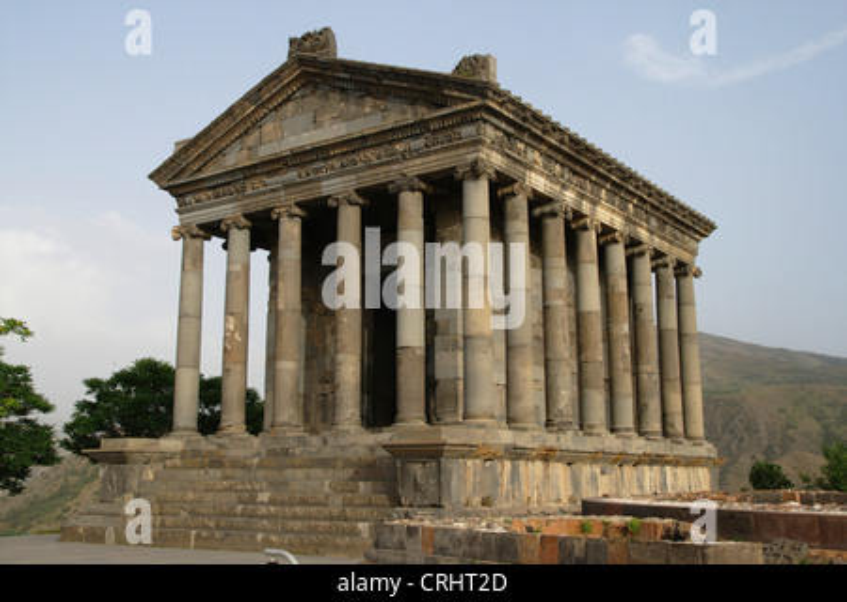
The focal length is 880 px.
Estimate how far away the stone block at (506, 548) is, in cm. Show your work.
Edge pixels: (508, 533), (508, 562)
True size: about 32.9 cm
Size in the image = 562 - 533 = 29 px
Depth = focal length * true size / size in the image = 880 * 32.9 / 29 = 998.3 cm
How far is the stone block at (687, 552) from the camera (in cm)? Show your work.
Edge pixels: (668, 553), (703, 553)
True size: about 33.5 cm
Size in the image = 703 - 668 = 35 px
Depth = focal length * true size / size in the image = 880 * 33.5 / 35 = 842.3 cm
